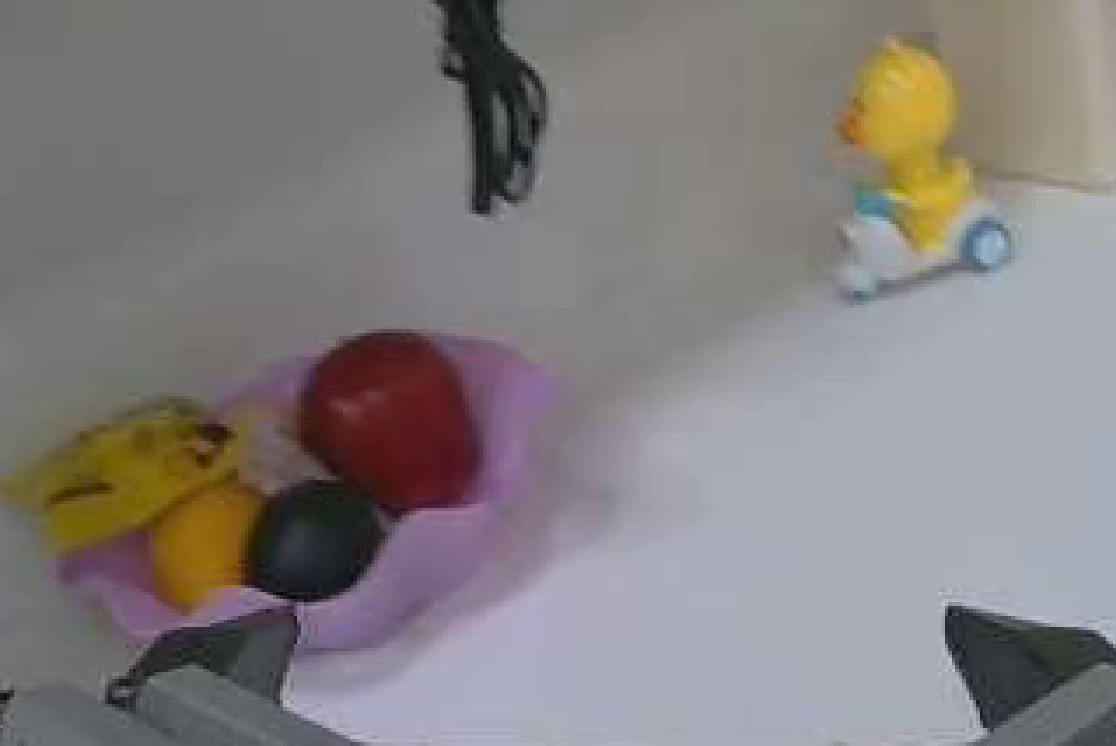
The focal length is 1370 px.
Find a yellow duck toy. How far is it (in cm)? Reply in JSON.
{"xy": [918, 222], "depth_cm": 68.1}
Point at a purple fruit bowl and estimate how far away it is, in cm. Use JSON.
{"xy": [439, 544], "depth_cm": 52.4}
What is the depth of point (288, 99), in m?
0.67
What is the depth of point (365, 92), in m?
0.69
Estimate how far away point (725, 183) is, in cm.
83.3
